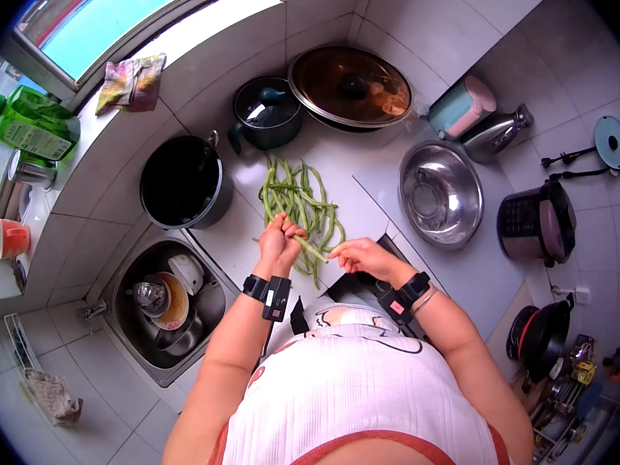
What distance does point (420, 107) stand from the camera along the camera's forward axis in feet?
1.748

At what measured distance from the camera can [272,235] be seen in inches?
16.53

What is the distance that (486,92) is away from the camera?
0.466 m

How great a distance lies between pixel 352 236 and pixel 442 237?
0.943ft

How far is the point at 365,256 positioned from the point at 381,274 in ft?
0.152

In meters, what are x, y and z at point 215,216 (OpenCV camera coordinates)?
(-0.253, -0.043, 0.606)

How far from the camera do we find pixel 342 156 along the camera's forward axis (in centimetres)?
64.7

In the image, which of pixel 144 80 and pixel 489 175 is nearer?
pixel 144 80

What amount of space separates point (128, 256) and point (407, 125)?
91.2 cm

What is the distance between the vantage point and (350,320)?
1.390 feet

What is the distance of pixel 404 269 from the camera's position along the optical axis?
38.9 centimetres

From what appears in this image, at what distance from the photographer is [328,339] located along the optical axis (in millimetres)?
276

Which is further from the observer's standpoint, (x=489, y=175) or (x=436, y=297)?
(x=489, y=175)

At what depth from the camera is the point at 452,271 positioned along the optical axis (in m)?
0.640

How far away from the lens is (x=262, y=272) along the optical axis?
0.388 m

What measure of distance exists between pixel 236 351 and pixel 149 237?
1.578 feet

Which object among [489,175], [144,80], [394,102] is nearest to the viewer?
[144,80]

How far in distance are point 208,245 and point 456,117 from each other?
82.3cm

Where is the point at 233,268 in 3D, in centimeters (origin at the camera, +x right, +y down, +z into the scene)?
(-20.4, 9.4, 60.8)

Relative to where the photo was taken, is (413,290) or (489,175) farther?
(489,175)

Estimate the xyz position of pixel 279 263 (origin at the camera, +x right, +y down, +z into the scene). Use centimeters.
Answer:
(-5.1, 5.3, 39.7)

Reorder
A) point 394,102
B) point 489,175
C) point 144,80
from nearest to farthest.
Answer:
point 144,80, point 394,102, point 489,175

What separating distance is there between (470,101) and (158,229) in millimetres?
971
